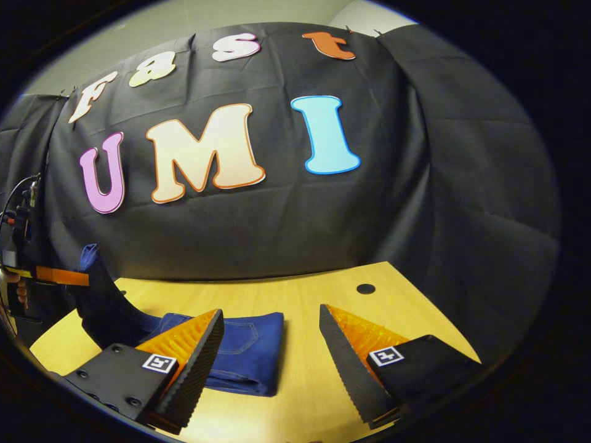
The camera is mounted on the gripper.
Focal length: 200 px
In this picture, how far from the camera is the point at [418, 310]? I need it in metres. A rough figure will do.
0.37 metres
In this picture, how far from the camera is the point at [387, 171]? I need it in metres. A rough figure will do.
0.57 metres
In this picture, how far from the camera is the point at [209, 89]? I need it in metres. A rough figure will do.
0.48 metres
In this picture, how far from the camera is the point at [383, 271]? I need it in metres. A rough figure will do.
0.60 metres
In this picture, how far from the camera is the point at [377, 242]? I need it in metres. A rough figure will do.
0.65 metres
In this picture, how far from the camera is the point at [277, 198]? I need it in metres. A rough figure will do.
0.56 metres
